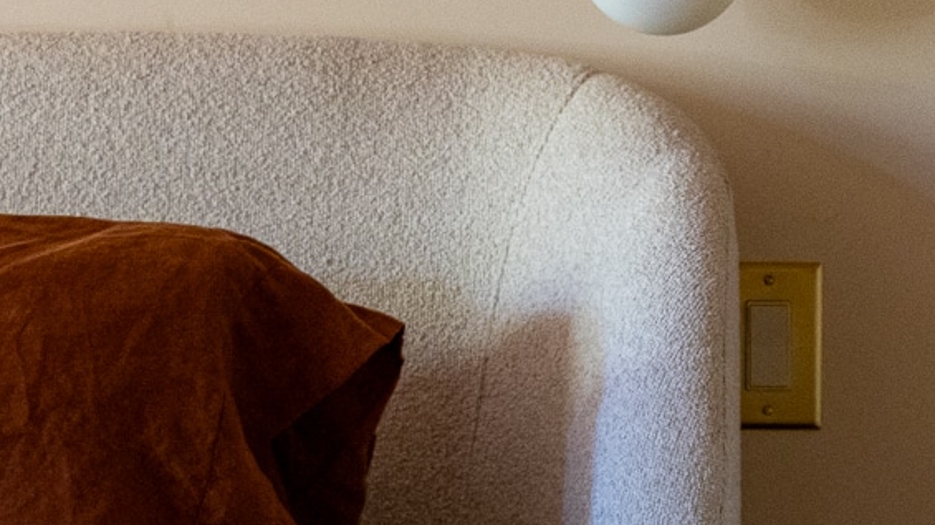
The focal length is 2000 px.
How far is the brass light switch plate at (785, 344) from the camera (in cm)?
130.5
